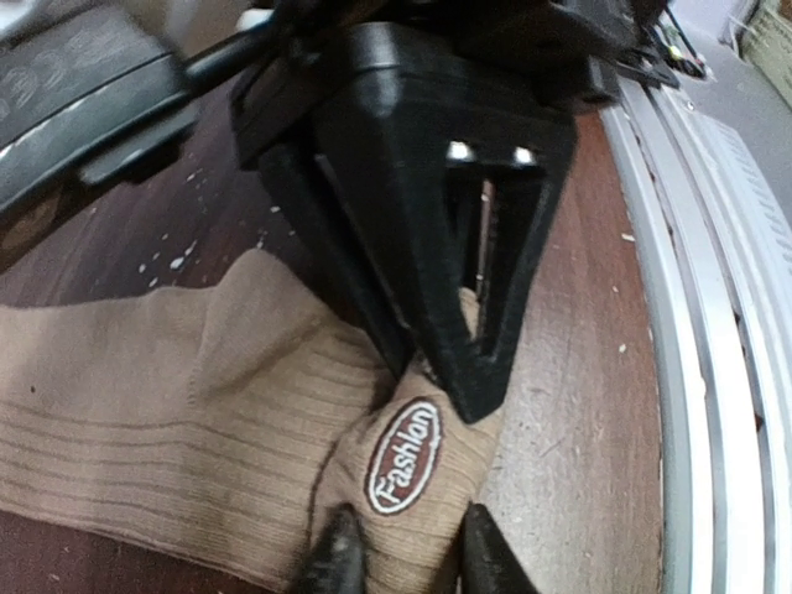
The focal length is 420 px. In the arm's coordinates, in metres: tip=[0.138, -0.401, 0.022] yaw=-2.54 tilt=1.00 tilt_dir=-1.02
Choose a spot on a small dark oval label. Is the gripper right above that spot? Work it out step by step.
Small dark oval label: at (405, 454)
Spot straight below the gripper: (408, 523)
Error right in the picture: about -0.003 m
Error up in the picture: about 0.013 m
Picture right, in the arm's axes = (cos(yaw), sin(yaw)) = (cos(-2.54), sin(-2.54)) = (-0.824, -0.566)
Picture up, in the arm's axes = (-sin(yaw), cos(yaw)) = (0.566, -0.824)
Move = error right * picture right + error up * picture up = -0.003 * (-0.824, -0.566) + 0.013 * (0.566, -0.824) = (0.010, -0.009) m
Target = tip + move = (0.138, -0.401) + (0.010, -0.009) = (0.148, -0.410) m
Distance to move = sqrt(0.010^2 + (-0.009)^2) = 0.013 m
Lined up (within 0.02 m)? 0.013 < 0.02, so yes
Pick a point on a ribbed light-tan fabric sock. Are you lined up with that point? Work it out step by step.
Ribbed light-tan fabric sock: at (186, 423)
Spot straight below the gripper: (408, 523)
Error right in the picture: about -0.069 m
Error up in the picture: about 0.023 m
Picture right, in the arm's axes = (cos(yaw), sin(yaw)) = (cos(-2.54), sin(-2.54)) = (-0.824, -0.566)
Picture up, in the arm's axes = (-sin(yaw), cos(yaw)) = (0.566, -0.824)
Move = error right * picture right + error up * picture up = -0.069 * (-0.824, -0.566) + 0.023 * (0.566, -0.824) = (0.070, 0.020) m
Target = tip + move = (0.138, -0.401) + (0.070, 0.020) = (0.208, -0.381) m
Distance to move = sqrt(0.070^2 + 0.020^2) = 0.073 m
Lined up (within 0.02 m)? 0.073 >= 0.02, so no
